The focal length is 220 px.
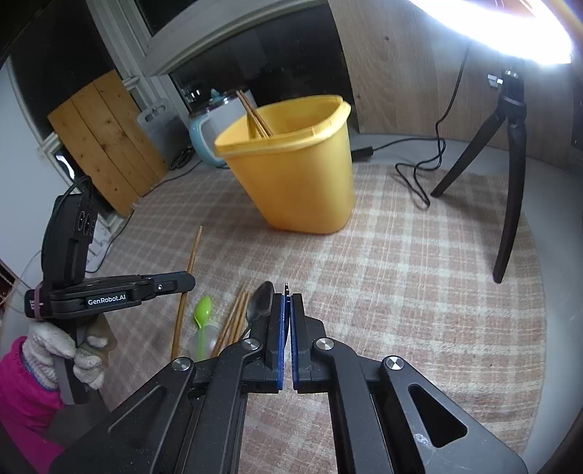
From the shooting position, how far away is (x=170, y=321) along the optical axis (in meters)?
0.270

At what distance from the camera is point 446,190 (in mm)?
258

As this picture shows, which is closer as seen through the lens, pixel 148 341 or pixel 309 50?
pixel 148 341

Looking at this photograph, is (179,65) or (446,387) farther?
(179,65)

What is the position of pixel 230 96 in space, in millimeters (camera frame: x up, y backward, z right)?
(322, -408, -127)

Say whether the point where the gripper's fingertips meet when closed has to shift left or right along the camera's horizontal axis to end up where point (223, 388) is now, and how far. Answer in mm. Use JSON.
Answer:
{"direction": "left", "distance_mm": 20}

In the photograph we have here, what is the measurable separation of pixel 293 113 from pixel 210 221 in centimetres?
23.0

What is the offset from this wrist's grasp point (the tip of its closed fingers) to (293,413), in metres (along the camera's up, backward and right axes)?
(-0.118, -0.031, 0.004)

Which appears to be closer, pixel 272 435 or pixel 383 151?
pixel 272 435

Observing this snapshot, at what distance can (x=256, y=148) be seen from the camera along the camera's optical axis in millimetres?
189

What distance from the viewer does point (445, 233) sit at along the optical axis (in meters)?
0.220

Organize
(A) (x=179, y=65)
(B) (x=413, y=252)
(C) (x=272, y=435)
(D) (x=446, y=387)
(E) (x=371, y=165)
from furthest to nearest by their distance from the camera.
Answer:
(A) (x=179, y=65) → (E) (x=371, y=165) → (B) (x=413, y=252) → (C) (x=272, y=435) → (D) (x=446, y=387)

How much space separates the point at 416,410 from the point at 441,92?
468 millimetres

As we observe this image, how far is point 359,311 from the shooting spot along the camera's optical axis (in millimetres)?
205

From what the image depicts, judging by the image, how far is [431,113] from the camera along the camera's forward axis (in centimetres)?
31.3

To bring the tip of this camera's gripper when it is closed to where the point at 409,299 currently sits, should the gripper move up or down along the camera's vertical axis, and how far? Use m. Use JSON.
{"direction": "down", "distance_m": 0.020}

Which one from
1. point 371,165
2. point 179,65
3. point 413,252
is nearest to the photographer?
point 413,252

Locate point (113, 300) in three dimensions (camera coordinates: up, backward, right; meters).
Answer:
(-0.043, -0.126, -0.131)

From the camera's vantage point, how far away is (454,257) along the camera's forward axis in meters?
0.198

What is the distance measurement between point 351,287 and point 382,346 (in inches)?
2.81

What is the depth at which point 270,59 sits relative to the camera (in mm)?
445

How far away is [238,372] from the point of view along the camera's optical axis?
6.2cm

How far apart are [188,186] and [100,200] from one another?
0.341 m

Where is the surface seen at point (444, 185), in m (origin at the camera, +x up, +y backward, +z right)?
(0.074, -0.232, 0.203)

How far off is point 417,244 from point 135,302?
0.931 feet

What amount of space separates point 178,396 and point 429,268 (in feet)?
0.788

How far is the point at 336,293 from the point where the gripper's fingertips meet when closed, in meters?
0.110
